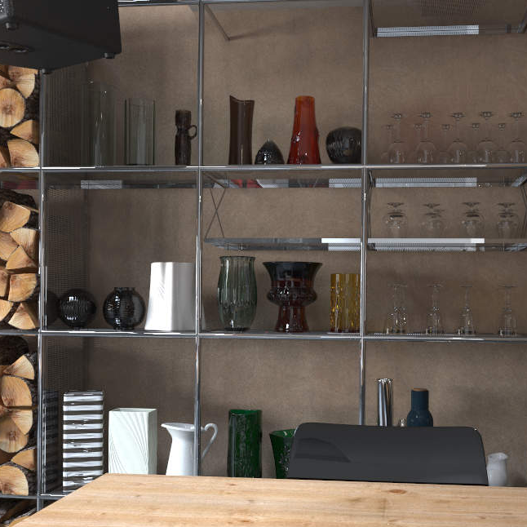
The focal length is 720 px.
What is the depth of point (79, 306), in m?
2.56
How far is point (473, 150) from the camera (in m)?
2.58
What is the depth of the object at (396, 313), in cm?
250.5
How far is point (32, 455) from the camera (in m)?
2.64
